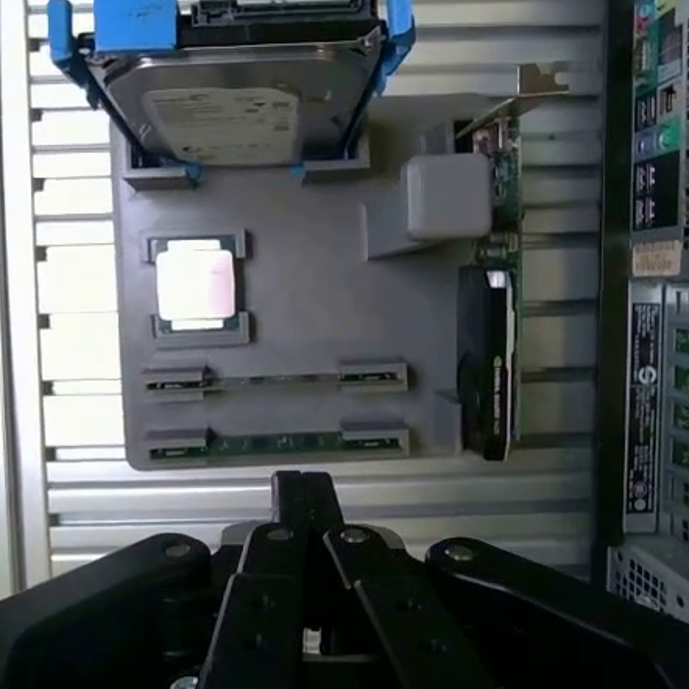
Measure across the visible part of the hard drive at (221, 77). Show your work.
Actual size ≈ 11.2 cm
Edges: (75, 82), (390, 73)
Size in the image = √((390 − 75)² + (82 − 73)²) = 315 px
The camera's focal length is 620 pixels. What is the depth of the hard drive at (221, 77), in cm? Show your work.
Depth = focal length × actual size ÷ size in the image = 620 × 11.2 ÷ 315 = 22.0 cm
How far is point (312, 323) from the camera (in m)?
0.35
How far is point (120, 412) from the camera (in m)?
0.36
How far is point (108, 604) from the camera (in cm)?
8.9
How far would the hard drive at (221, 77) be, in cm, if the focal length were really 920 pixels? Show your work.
Depth = focal length × actual size ÷ size in the image = 920 × 11.2 ÷ 315 = 32.7 cm
